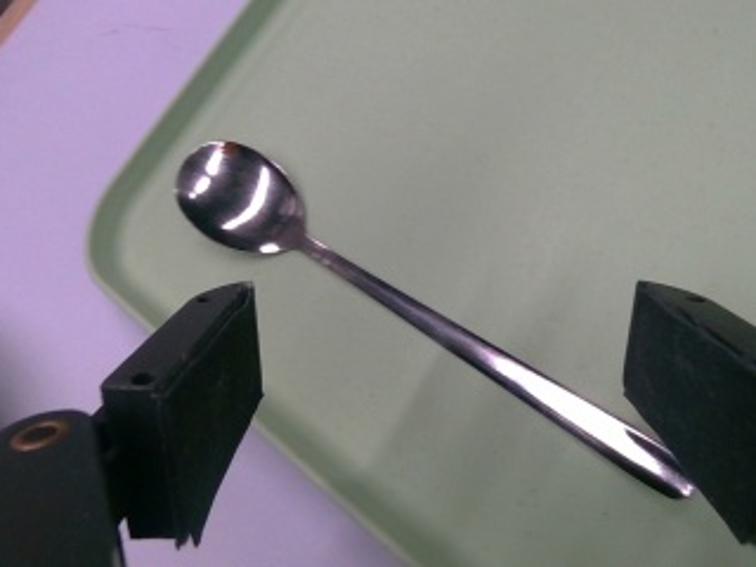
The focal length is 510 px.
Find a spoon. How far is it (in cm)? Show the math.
Location: (409, 313)
Endpoints: (184, 162), (683, 495)
Size in pixels = √((683 - 184)² + (495 - 162)²) = 600 px
True size ≈ 18.7 cm
Depth = focal length × true size / size in pixels = 510 × 18.7 / 600 = 15.9 cm
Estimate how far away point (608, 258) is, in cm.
14.0
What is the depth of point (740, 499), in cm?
7.0
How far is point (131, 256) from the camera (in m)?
0.206
